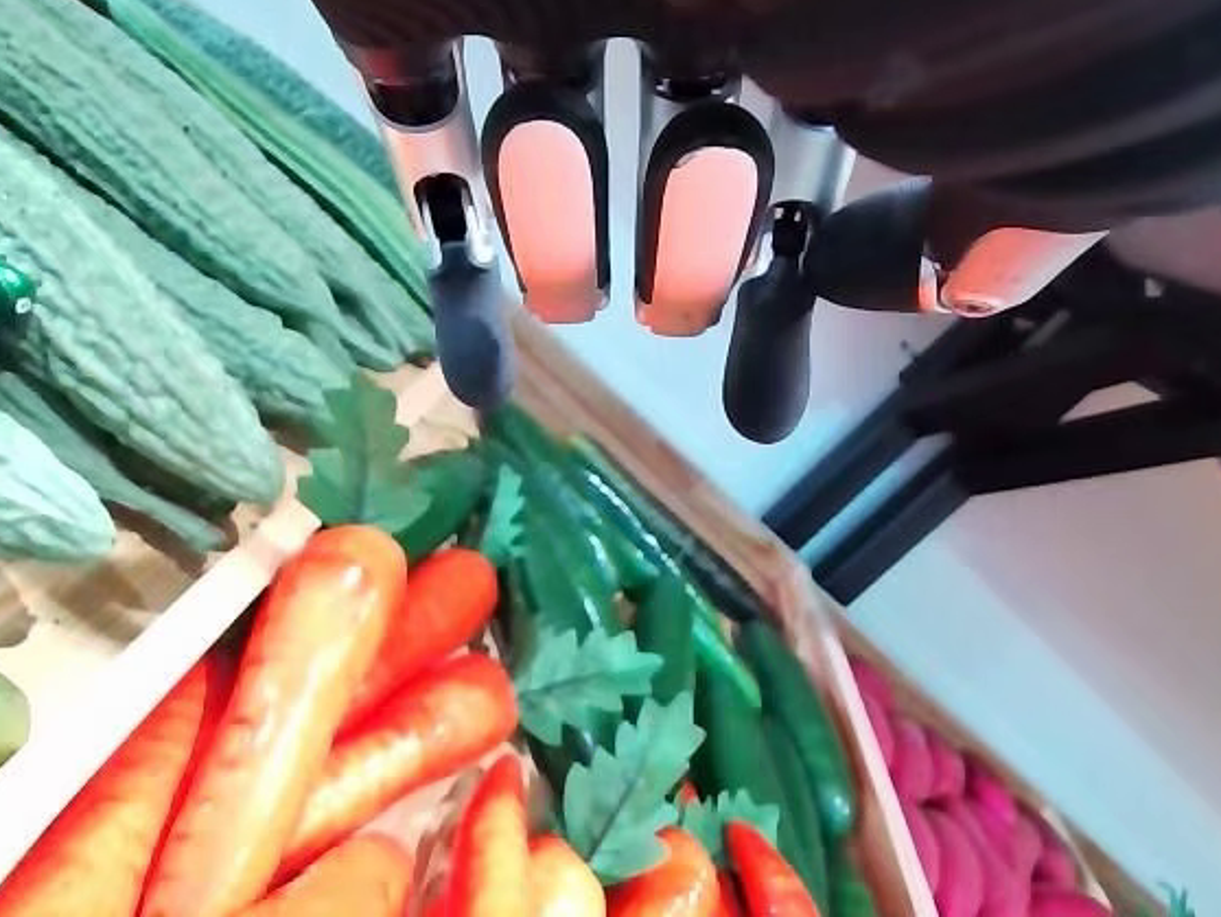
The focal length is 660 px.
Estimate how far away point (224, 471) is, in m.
0.215
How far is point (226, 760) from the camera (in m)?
0.175
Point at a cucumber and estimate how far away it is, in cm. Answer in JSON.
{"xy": [758, 644], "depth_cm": 44.2}
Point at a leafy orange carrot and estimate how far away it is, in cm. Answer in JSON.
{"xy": [456, 710], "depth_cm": 25.3}
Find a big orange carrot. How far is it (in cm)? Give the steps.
Pixel: (285, 655)
Endpoints: (227, 707), (327, 753)
Size in pixels = sqrt((327 - 227)^2 + (753 - 707)^2) = 110 px
True size: about 3.0 cm
Distance = focal length * true size / size in pixels = 660 * 3.0 / 110 = 18.0 cm
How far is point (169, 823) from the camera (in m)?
0.169
